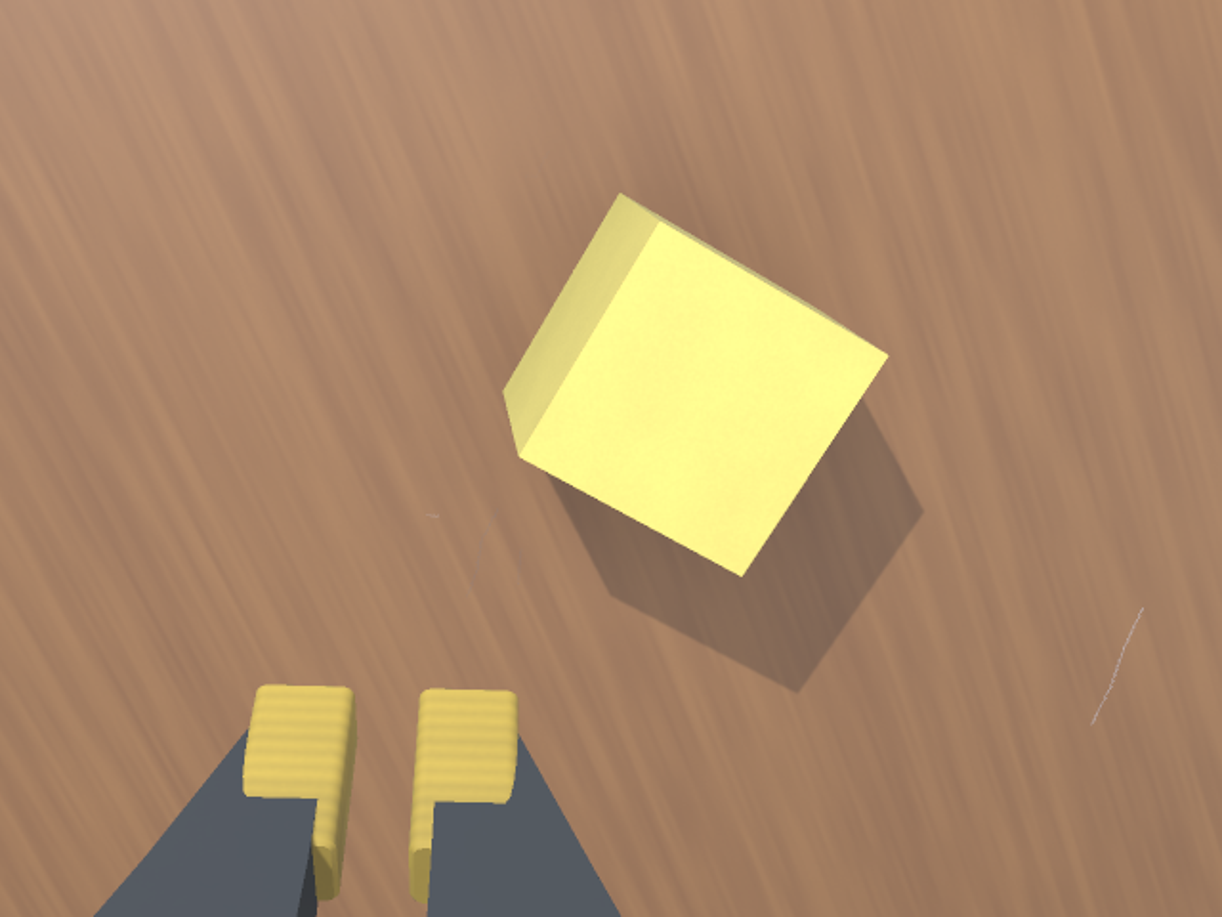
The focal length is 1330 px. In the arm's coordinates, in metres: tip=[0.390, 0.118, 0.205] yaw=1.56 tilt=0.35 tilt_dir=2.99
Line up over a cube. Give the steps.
Cube: at (684, 386)
Going straight down, the gripper lands at: (404, 390)
Gap right in the image ≈ 0.052 m
Gap up in the image ≈ 0.014 m
Image right, in the arm's axes = (cos(yaw), sin(yaw)) = (cos(1.56), sin(1.56)) = (0.011, 1.000)
Image up, in the arm's axes = (-sin(yaw), cos(yaw)) = (-1.000, 0.011)
Move = gap right * image right + gap up * image up = 0.052 * (0.011, 1.000) + 0.014 * (-1.000, 0.011) = (-0.013, 0.052) m
Target = tip + move = (0.390, 0.118) + (-0.013, 0.052) = (0.377, 0.170) m
Length of the move = sqrt((-0.013)^2 + 0.052^2) = 0.054 m
Lined up before the move (within 0.02 m)? 0.054 >= 0.02, so no
